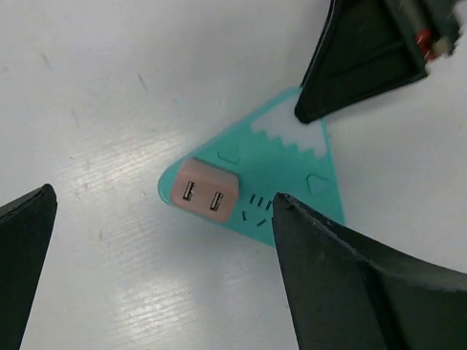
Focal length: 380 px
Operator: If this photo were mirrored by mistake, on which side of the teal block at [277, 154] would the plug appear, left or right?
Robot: right
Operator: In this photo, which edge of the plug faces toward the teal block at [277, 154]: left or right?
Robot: right
